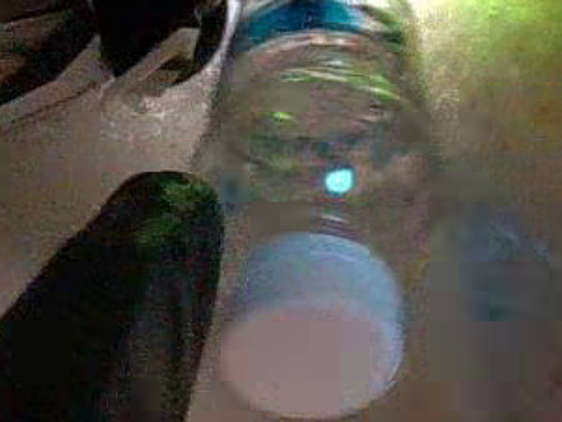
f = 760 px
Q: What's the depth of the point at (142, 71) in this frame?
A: 243 millimetres.
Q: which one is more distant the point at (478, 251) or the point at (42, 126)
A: The point at (42, 126).
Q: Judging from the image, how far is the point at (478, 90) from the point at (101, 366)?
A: 207 millimetres.
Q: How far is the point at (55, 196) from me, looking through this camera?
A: 238 millimetres.
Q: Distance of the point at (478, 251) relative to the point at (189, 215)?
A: 117 millimetres.
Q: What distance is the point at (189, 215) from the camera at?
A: 91 millimetres.
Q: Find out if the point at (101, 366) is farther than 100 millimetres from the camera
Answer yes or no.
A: No.
